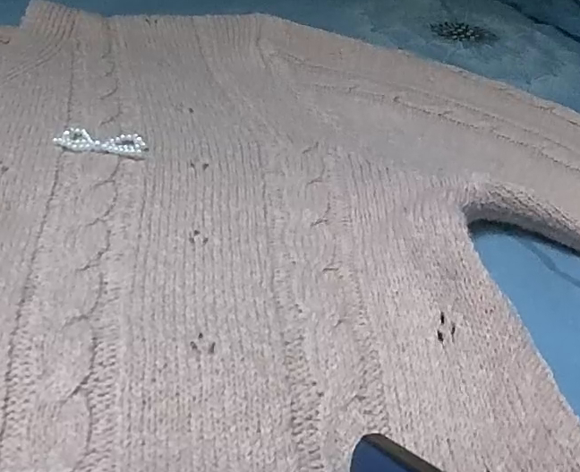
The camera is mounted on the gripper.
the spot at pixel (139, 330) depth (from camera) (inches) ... 6.5
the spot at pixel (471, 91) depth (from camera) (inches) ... 12.9
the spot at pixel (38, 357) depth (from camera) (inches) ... 6.0
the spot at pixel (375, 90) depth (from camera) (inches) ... 12.3
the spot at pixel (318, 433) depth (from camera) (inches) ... 5.7
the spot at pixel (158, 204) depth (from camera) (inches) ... 8.4
